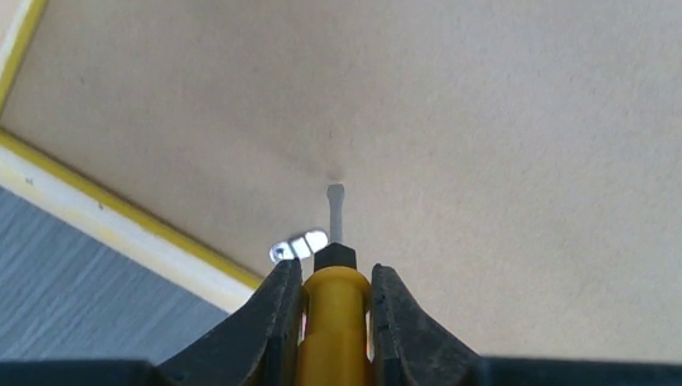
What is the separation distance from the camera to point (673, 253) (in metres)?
0.211

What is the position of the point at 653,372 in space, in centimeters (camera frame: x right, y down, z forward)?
(1.9, 1.1, 3.3)

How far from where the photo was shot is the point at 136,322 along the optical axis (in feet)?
0.784

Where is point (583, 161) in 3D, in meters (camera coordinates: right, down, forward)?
(0.089, -0.011, 0.199)

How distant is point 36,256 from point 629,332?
251 mm

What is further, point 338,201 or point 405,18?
point 338,201

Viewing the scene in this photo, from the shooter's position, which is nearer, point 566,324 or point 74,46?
point 74,46

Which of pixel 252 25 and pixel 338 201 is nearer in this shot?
pixel 252 25

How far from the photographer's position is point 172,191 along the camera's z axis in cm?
20.8

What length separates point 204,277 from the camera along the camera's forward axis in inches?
8.37

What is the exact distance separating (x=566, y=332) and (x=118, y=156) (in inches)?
7.56

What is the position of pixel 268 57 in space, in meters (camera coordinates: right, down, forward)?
(-0.025, -0.046, 0.189)

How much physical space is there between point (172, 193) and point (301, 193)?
49 millimetres

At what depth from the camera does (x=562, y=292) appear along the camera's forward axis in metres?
0.219

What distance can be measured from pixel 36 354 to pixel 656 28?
0.932 ft

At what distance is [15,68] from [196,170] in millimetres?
70

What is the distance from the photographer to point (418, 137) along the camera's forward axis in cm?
19.7

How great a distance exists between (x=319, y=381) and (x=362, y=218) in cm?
11.2

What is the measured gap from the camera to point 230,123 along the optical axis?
19.7 centimetres

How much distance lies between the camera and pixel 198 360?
0.081 m

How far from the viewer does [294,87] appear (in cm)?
19.2
